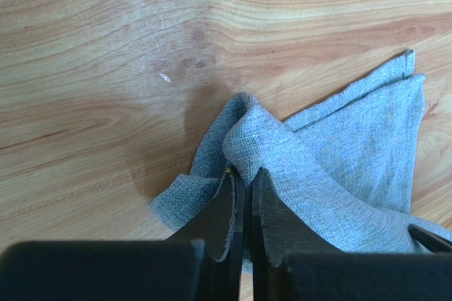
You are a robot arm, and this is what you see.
For the fingers to line up with the napkin located at (354, 146), the hand should shift 0.061 m right.
